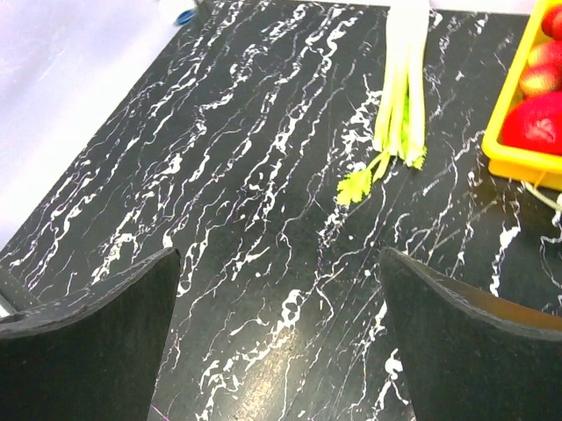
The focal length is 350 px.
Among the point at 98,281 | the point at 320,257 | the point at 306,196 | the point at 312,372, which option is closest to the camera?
the point at 312,372

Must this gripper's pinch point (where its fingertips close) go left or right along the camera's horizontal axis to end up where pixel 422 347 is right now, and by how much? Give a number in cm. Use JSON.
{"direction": "right", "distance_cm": 4.4}

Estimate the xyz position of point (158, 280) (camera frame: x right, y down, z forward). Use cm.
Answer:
(-4.5, 2.4, 12.2)

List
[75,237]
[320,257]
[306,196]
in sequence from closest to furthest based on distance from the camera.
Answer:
[320,257] < [306,196] < [75,237]

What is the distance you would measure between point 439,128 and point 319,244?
222 millimetres

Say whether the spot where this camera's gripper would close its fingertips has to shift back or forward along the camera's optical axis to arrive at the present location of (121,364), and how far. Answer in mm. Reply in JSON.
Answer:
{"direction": "back", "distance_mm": 54}

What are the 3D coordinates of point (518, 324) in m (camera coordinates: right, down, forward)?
(0.047, 0.022, 0.069)

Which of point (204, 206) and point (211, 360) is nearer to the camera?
point (211, 360)

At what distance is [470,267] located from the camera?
0.37m

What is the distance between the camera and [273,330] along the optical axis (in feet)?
1.32

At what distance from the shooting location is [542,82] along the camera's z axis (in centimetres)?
36.1

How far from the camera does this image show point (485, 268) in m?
0.36

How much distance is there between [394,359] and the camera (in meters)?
0.35

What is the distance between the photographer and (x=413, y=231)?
40.2 centimetres

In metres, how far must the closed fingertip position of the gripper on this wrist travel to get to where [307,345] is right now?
0.27

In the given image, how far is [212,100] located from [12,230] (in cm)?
44.2

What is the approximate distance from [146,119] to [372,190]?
45.4 cm

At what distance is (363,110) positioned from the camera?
0.50 metres

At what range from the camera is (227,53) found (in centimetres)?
66.4

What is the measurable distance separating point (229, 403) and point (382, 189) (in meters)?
0.31

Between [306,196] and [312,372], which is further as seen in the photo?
[306,196]

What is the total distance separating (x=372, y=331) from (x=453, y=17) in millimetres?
491

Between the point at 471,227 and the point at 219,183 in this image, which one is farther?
the point at 219,183

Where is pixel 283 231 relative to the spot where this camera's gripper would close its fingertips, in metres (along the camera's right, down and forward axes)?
(0.000, 0.004, 0.305)

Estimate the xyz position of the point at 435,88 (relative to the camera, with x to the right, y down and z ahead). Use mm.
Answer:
(213, -178, 482)

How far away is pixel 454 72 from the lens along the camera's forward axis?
48.4 centimetres
